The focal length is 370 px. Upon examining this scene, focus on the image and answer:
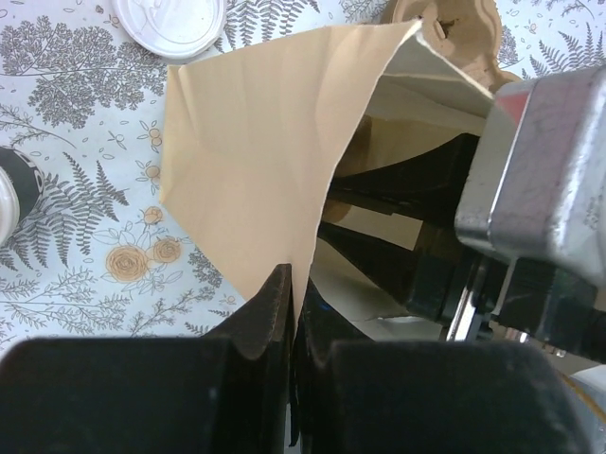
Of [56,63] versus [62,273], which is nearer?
[56,63]

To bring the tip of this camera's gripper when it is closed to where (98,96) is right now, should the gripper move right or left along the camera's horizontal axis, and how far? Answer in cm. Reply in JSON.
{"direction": "left", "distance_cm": 17.6}

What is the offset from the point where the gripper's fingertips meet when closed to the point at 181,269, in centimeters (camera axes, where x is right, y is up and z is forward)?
(-12.0, -2.3, 24.6)

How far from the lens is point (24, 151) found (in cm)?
32.7

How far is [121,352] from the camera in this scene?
33mm

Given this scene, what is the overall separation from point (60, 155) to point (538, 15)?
21.31 inches

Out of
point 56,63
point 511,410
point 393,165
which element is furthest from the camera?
point 56,63

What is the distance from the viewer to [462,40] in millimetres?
363

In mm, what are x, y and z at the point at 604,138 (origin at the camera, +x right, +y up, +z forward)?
(63, 19, 75)

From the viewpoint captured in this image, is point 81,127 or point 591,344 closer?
point 591,344

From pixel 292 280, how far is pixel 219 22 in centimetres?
29.5

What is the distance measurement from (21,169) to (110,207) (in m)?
0.09

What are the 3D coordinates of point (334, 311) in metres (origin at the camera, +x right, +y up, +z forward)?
(0.010, -0.021, 0.096)

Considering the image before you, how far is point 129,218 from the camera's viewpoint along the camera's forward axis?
1.204 feet

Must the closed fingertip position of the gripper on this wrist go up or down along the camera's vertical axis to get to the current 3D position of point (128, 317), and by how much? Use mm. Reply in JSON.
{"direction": "down", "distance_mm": 75}

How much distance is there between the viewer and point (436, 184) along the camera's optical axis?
0.463ft

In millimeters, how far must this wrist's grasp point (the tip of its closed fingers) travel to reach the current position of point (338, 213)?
95

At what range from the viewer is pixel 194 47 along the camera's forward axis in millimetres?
331

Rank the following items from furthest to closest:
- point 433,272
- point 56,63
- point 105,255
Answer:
1. point 105,255
2. point 56,63
3. point 433,272

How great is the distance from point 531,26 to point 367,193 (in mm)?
412

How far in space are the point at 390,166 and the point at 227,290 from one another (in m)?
0.28

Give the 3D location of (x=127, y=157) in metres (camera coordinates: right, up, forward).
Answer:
(-0.160, 0.069, 0.352)

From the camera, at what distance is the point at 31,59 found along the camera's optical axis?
1.019 ft

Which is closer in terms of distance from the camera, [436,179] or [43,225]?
[436,179]

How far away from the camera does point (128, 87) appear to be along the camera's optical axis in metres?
0.34

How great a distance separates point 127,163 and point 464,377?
0.37m

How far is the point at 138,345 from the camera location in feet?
0.11
